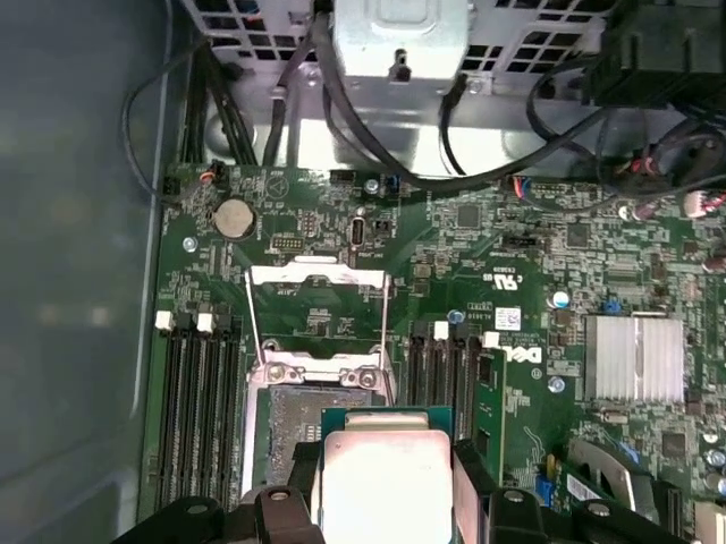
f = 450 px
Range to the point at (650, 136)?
The camera is separated from the point at (650, 136) by 9.3 inches.
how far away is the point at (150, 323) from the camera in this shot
The point at (150, 323) is at a depth of 9.2 inches.
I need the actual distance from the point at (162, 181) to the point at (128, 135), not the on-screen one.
The direct distance between the point at (162, 181) and the point at (128, 135) works out to 1.6 inches.
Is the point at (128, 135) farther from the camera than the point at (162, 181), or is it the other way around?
Between the point at (128, 135) and the point at (162, 181), the object deeper in the scene is the point at (162, 181).
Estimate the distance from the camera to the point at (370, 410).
In this image, the depth of the point at (370, 410) is roughly 6.1 inches.
